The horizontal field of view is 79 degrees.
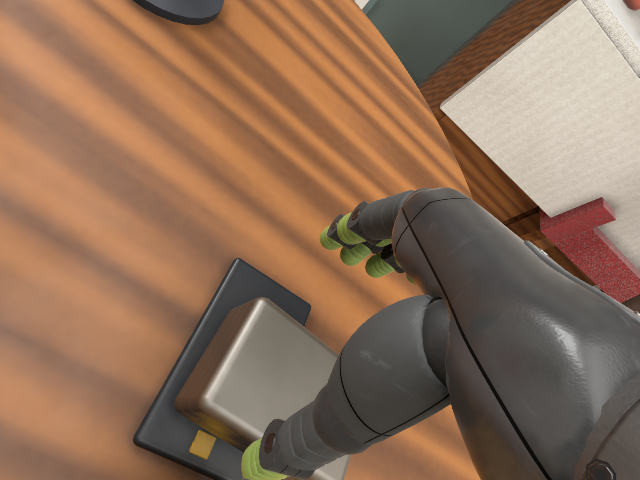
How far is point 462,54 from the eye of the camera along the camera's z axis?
157.6 centimetres

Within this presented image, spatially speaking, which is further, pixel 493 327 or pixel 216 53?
pixel 216 53

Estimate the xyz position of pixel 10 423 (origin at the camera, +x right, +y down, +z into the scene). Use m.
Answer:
(-0.148, 0.088, 0.185)

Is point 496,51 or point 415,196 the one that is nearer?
point 415,196

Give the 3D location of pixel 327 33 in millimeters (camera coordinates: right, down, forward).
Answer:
(9, -253, 473)

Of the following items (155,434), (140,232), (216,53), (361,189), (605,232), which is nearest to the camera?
(155,434)

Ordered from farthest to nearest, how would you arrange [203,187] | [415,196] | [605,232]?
[605,232]
[203,187]
[415,196]

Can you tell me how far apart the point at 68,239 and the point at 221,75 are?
199 millimetres

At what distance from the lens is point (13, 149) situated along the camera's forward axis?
22.9 centimetres

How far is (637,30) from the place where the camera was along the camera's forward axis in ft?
3.873

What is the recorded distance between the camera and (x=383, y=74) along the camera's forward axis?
1.687 ft

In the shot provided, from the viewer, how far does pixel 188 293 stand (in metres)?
0.257

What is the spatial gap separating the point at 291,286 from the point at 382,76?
34.3 cm

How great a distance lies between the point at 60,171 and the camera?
0.785ft

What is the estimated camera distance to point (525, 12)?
4.301 feet

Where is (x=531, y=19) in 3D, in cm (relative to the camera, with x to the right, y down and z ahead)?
(68.0, -70.9, 123.9)

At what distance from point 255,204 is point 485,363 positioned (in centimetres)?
25.9

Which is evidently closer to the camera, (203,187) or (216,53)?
(203,187)

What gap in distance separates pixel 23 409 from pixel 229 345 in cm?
10.2

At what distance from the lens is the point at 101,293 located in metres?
0.227

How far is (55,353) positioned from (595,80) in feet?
4.484

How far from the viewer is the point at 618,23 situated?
98.1 centimetres

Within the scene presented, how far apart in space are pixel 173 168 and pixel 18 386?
162 mm
